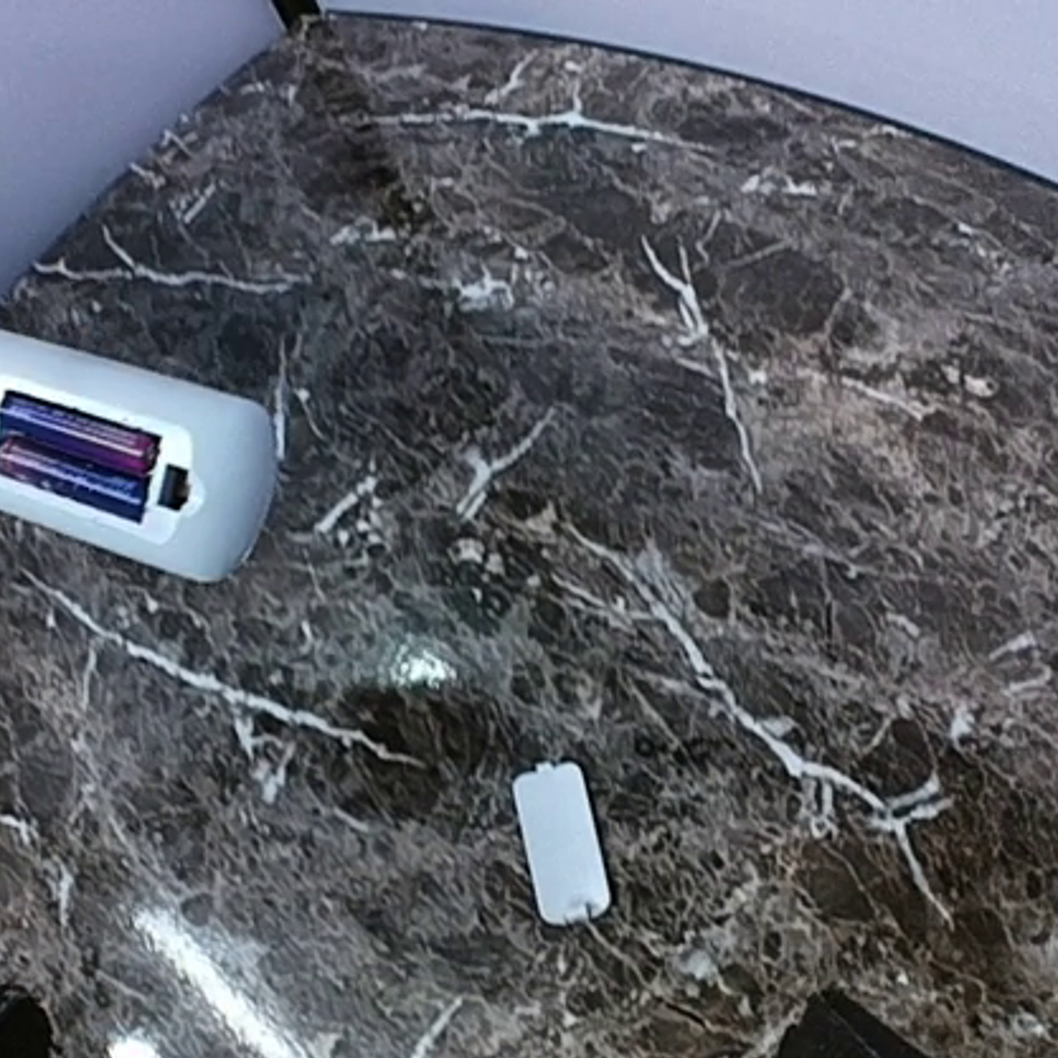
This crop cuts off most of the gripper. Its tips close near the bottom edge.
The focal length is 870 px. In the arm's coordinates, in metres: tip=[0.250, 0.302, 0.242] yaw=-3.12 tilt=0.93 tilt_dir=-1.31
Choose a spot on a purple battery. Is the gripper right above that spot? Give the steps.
Purple battery: at (112, 445)
Spot straight below the gripper: (610, 1009)
Error right in the image ≈ -0.081 m
Error up in the image ≈ 0.123 m
Image right, in the arm's axes = (cos(yaw), sin(yaw)) = (cos(-3.12), sin(-3.12)) = (-1.000, -0.022)
Image up, in the arm's axes = (-sin(yaw), cos(yaw)) = (0.022, -1.000)
Move = error right · image right + error up · image up = -0.081 · (-1.000, -0.022) + 0.123 · (0.022, -1.000) = (0.084, -0.121) m
Target = tip + move = (0.250, 0.302) + (0.084, -0.121) = (0.334, 0.181) m
Distance to move = √(0.084² + (-0.121)²) = 0.147 m
Lined up (within 0.02 m)? 0.147 ≥ 0.02, so no
